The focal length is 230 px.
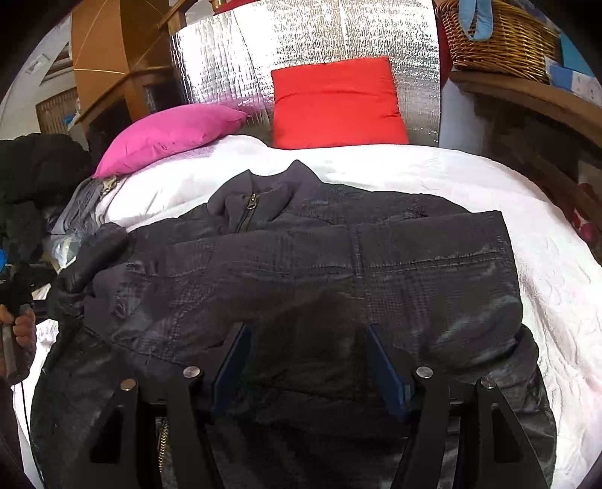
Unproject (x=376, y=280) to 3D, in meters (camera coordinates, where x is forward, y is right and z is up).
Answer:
(0.156, 0.050, -0.011)

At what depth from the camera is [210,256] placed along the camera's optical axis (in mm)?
207

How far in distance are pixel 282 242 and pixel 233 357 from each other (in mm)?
129

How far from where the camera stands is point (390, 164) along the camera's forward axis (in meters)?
0.371

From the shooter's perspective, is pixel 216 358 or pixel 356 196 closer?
pixel 216 358

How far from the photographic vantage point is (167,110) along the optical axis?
0.466 metres

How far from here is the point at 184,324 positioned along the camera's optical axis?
0.151 metres

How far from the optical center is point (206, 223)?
0.267 meters

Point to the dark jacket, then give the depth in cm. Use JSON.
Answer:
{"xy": [320, 271], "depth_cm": 17.3}

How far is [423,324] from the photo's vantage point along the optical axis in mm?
122

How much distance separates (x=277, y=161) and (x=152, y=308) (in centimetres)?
39.2

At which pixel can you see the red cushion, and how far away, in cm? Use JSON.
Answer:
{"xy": [337, 103], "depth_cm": 54.8}

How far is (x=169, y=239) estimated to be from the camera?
10.10 inches

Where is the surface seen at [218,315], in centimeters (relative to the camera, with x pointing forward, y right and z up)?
(15.4, -6.1, -3.6)

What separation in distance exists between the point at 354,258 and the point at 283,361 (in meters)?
0.094

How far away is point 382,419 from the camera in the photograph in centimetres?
8.9

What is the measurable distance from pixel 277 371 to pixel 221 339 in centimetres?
4.4

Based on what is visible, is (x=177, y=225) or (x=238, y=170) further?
(x=238, y=170)

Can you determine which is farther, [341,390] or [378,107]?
[378,107]
